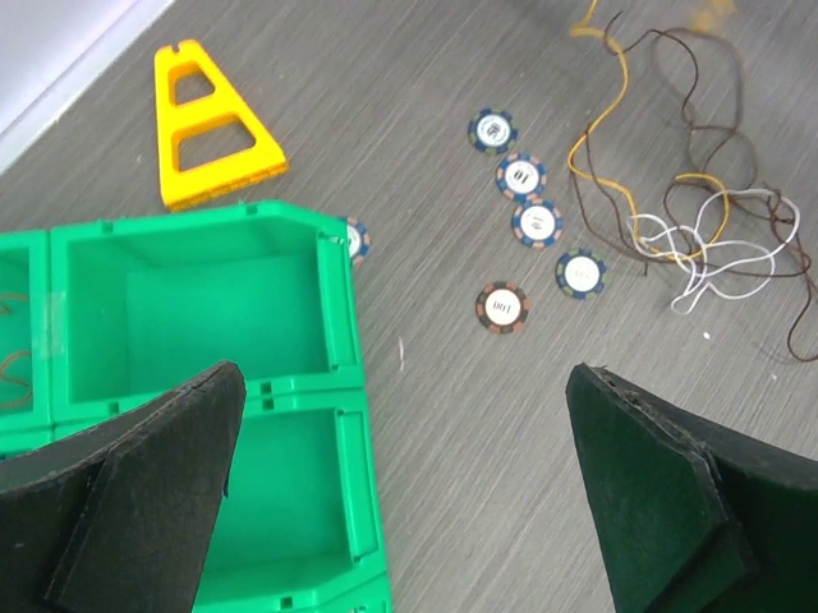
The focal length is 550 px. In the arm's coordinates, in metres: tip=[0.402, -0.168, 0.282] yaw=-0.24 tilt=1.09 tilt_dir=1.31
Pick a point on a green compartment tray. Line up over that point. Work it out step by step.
Green compartment tray: at (298, 530)
Where the gripper would land: (405, 409)
Offset right in the image ≈ -0.076 m
Offset up in the image ≈ -0.084 m
Image right, in the arm's axes = (cos(yaw), sin(yaw)) = (cos(-0.24), sin(-0.24)) = (0.971, -0.238)
Image up, in the arm's axes = (-sin(yaw), cos(yaw)) = (0.238, 0.971)
Move = offset right * image right + offset up * image up = -0.076 * (0.971, -0.238) + (-0.084) * (0.238, 0.971) = (-0.094, -0.063) m
Target = tip + move = (0.402, -0.168) + (-0.094, -0.063) = (0.308, -0.231) m
Distance to move = sqrt((-0.094)^2 + (-0.063)^2) = 0.113 m
Lined up already (within 0.02 m)? 0.113 >= 0.02, so no
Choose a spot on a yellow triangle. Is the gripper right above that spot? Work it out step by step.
Yellow triangle: at (196, 184)
Where the gripper would land: (405, 409)
Offset right in the image ≈ -0.158 m
Offset up in the image ≈ 0.166 m
Image right, in the arm's axes = (cos(yaw), sin(yaw)) = (cos(-0.24), sin(-0.24)) = (0.971, -0.238)
Image up, in the arm's axes = (-sin(yaw), cos(yaw)) = (0.238, 0.971)
Move = offset right * image right + offset up * image up = -0.158 * (0.971, -0.238) + 0.166 * (0.238, 0.971) = (-0.114, 0.199) m
Target = tip + move = (0.402, -0.168) + (-0.114, 0.199) = (0.288, 0.031) m
Distance to move = sqrt((-0.114)^2 + 0.199^2) = 0.229 m
Lined up (within 0.02 m)? 0.229 >= 0.02, so no
